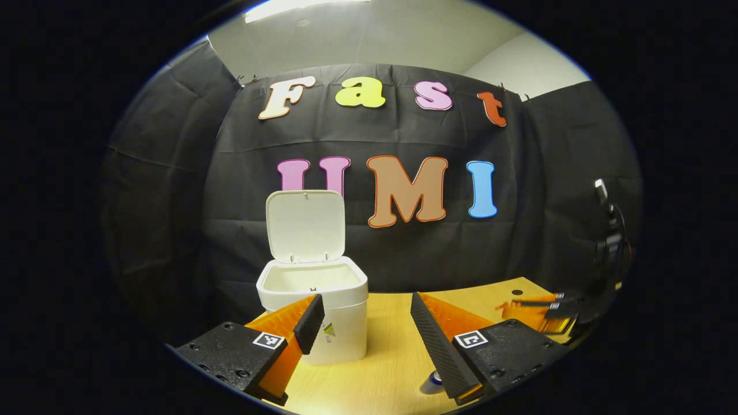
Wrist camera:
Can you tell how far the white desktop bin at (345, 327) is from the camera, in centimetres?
Approximately 26.2 cm
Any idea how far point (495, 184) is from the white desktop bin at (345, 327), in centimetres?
Approximately 78.8 cm
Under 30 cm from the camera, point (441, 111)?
No
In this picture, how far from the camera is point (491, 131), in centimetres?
Approximately 61.7 cm
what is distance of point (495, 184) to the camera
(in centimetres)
Approximately 64.2 cm
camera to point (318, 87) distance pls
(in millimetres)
Approximately 669 mm
